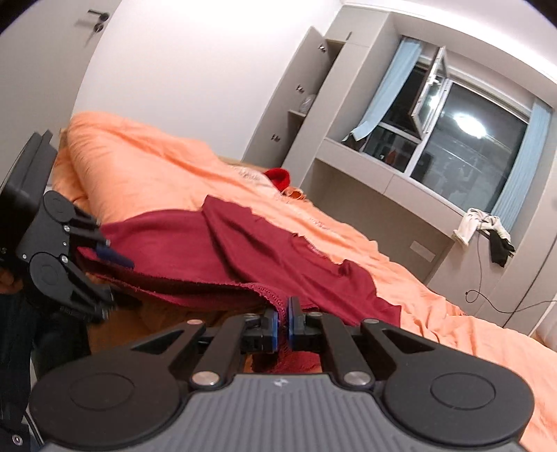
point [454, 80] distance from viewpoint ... 1881 millimetres
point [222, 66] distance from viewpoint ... 1611 millimetres
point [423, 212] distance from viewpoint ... 1703 millimetres
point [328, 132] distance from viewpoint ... 2096 millimetres
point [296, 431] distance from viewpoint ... 44 millimetres
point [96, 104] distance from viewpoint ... 1144 millimetres
